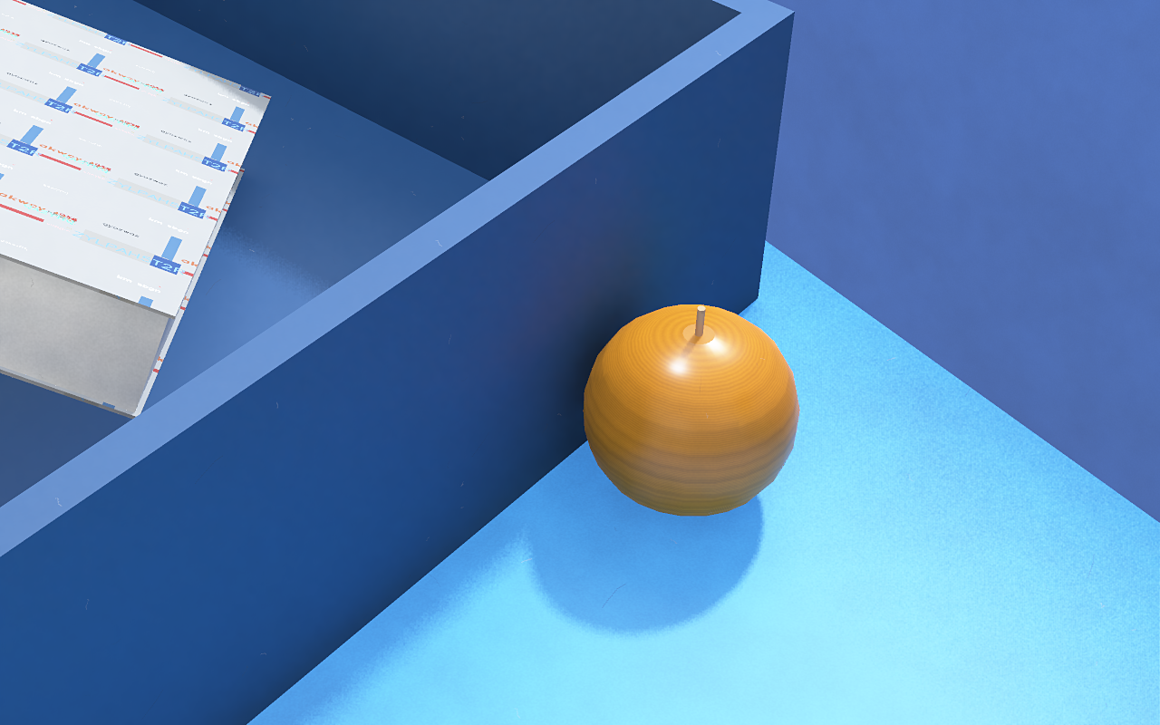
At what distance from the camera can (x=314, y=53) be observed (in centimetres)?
77.8

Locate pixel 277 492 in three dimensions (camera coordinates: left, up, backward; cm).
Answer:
(8.0, -3.4, -50.8)

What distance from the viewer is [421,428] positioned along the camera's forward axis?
1.813ft

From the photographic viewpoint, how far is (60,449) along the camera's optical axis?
62.5cm

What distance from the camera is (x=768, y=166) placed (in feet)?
2.173

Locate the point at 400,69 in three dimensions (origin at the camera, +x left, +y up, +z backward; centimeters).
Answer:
(7.0, 11.4, -74.9)

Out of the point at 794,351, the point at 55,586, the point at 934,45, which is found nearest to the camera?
the point at 55,586

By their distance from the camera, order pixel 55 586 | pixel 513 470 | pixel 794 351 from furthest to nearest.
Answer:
pixel 794 351 → pixel 513 470 → pixel 55 586

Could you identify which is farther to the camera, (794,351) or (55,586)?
(794,351)

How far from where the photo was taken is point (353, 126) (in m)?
0.774

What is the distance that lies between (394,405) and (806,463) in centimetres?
16.5

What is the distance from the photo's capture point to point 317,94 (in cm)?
79.0

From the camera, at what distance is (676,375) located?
0.579m

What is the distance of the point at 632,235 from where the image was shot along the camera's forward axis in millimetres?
604

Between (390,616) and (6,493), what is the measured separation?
13.3 centimetres

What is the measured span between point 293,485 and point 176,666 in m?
0.056

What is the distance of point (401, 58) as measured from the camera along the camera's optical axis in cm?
74.5

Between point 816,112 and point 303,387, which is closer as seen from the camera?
point 303,387

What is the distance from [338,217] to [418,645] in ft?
0.699

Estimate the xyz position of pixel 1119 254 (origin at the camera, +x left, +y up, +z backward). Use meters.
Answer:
(-0.303, 0.061, -1.076)

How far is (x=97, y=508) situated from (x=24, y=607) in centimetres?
2.8

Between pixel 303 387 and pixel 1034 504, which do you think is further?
pixel 1034 504

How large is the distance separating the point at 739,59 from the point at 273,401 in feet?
0.679
